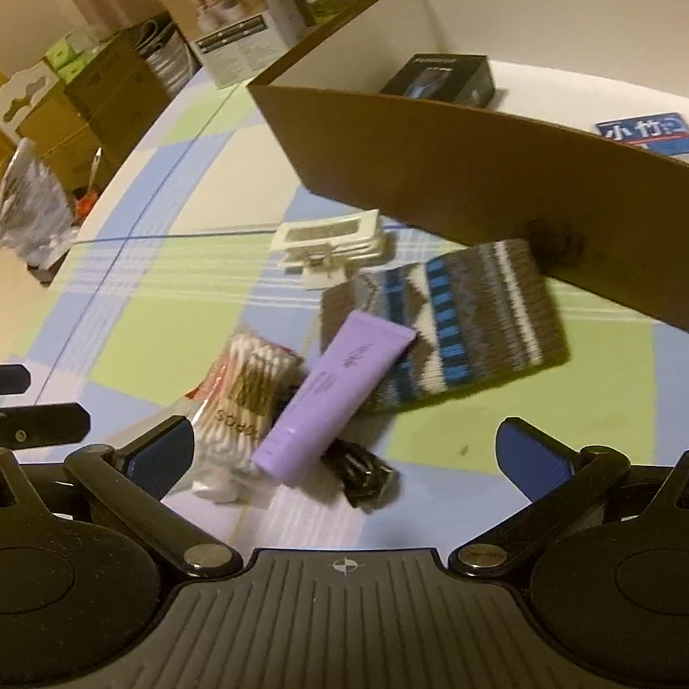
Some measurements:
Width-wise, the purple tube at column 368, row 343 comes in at 3.3 centimetres.
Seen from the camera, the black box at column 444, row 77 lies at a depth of 36.4 centimetres.
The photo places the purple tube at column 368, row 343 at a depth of 26.2 centimetres.
